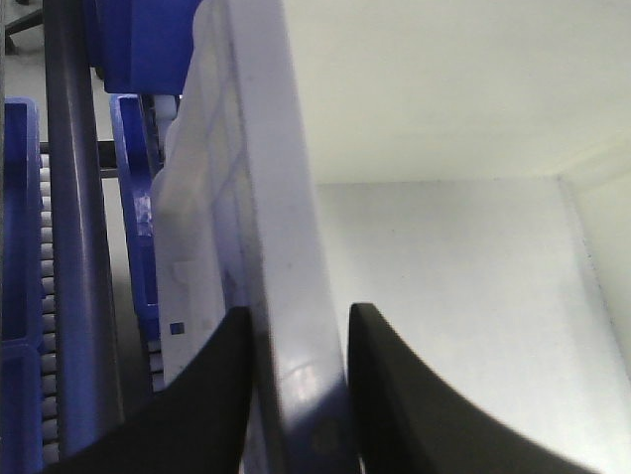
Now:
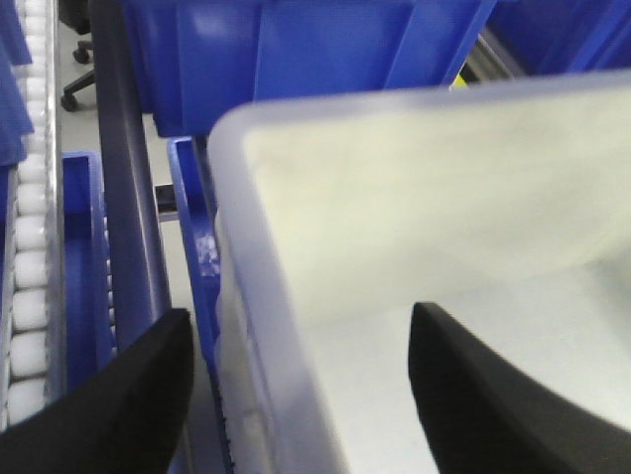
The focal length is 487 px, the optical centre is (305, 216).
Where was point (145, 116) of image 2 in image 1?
[92, 68]
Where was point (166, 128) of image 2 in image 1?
[112, 82]
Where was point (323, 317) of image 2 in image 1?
hidden
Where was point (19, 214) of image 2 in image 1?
out of view
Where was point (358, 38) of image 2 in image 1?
hidden
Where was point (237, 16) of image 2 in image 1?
out of view
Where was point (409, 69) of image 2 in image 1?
hidden
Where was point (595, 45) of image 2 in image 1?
hidden
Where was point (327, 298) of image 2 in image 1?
hidden
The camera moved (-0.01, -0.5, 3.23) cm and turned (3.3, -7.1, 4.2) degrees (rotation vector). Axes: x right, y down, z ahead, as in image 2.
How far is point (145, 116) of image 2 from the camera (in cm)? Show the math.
Same point in image 1: (92, 68)
Lens distortion: small
Corrected for the turn = (92, 68) rotated by (-3.3, 7.1, -4.2) degrees = (154, 117)
Parallax in x = 154 - 145 = 9 px, too small to triangulate
Depth ≈ 50.3 cm
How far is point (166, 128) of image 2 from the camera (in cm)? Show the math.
Same point in image 1: (112, 82)
Lens distortion: small
Corrected for the turn = (112, 82) rotated by (-3.3, 7.1, -4.2) degrees = (173, 128)
Parallax in x = 173 - 166 = 7 px, too small to triangulate
Depth ≈ 48.2 cm
